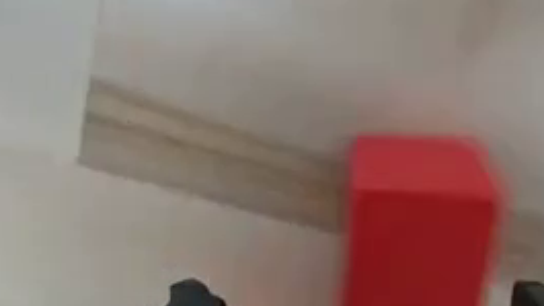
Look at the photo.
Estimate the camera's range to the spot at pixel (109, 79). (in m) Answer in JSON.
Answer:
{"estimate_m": 0.156}
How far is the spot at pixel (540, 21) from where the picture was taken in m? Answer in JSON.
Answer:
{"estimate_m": 0.141}
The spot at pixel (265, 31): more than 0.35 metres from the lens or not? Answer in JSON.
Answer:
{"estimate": false}
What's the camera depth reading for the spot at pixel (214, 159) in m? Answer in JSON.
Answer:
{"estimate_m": 0.161}
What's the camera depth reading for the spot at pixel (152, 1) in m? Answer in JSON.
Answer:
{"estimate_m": 0.148}
